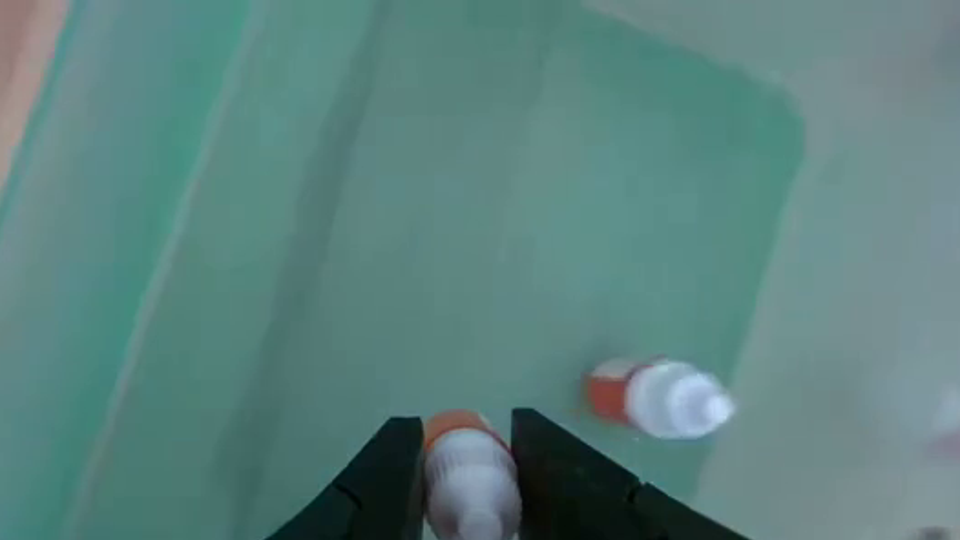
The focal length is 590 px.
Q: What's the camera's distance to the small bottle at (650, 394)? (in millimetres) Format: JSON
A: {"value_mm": 140}
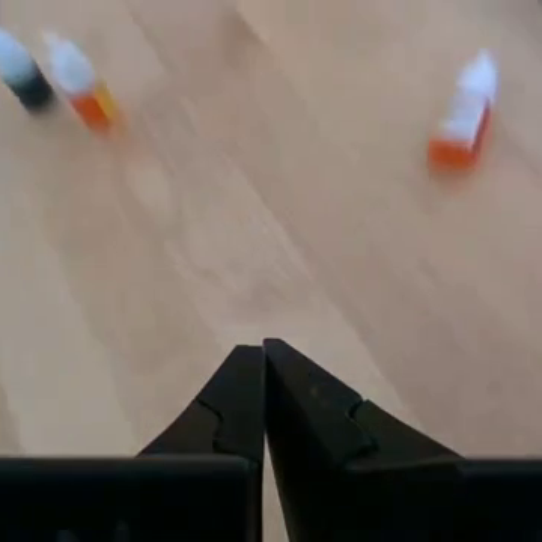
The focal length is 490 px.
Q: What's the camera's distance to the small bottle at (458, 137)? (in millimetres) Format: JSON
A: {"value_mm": 191}
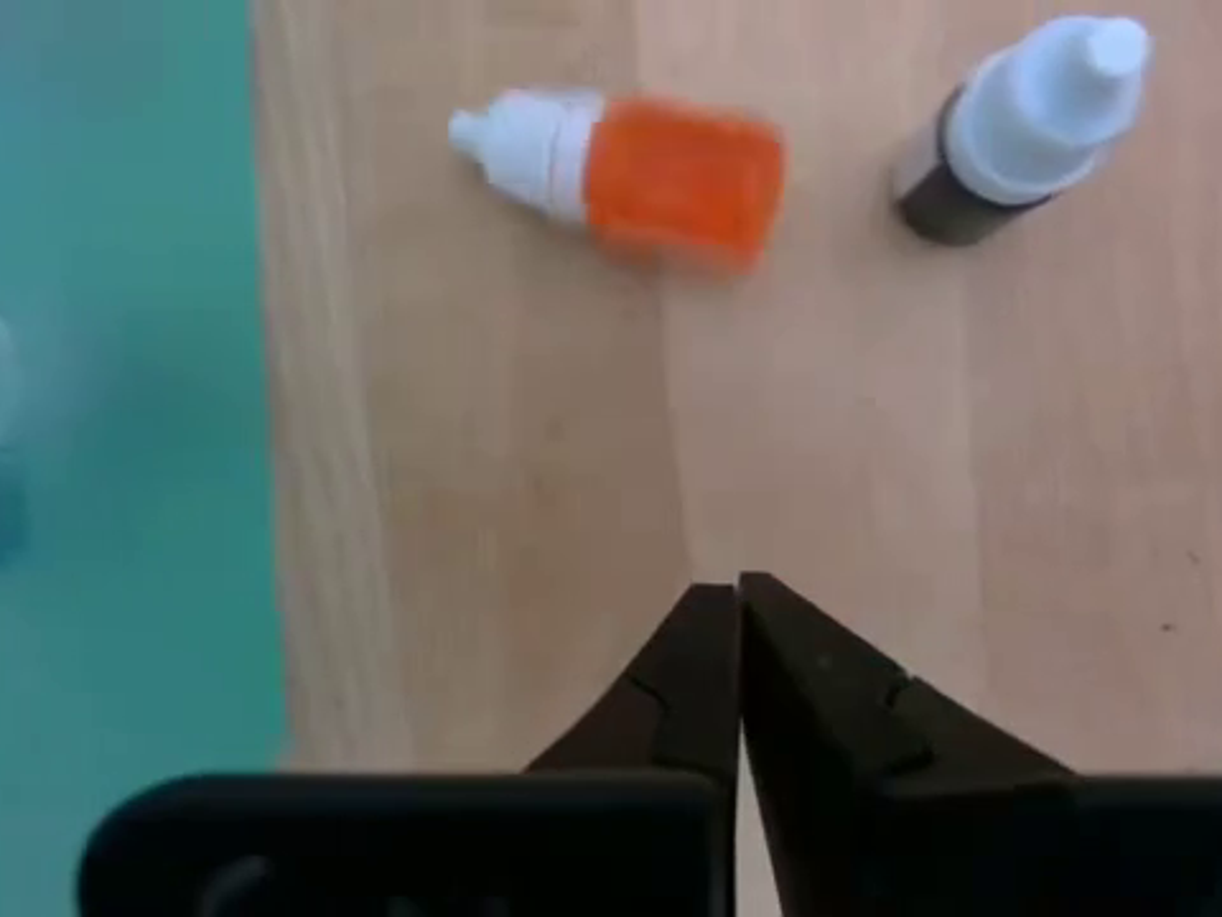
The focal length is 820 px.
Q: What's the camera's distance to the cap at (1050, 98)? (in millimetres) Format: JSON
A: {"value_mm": 86}
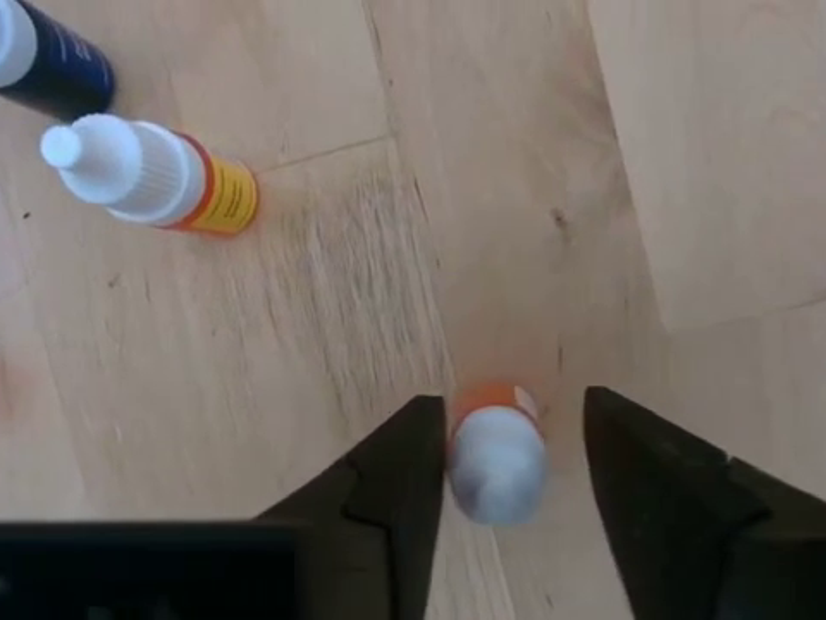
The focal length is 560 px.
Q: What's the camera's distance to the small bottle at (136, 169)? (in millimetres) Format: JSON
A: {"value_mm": 85}
